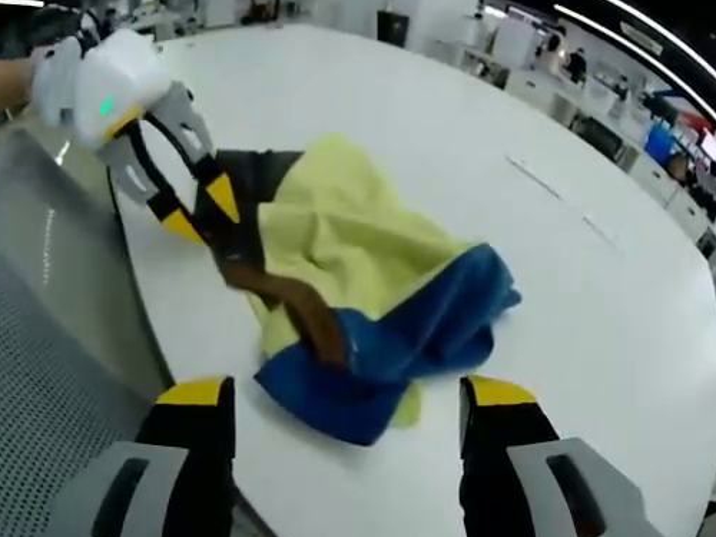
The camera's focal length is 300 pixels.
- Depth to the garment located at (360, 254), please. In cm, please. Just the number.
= 23.4
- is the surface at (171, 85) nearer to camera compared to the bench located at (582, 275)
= yes
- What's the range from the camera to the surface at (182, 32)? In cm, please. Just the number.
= 361.0
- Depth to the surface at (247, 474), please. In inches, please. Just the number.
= 5.9
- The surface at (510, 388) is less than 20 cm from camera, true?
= yes
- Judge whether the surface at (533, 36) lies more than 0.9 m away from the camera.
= yes
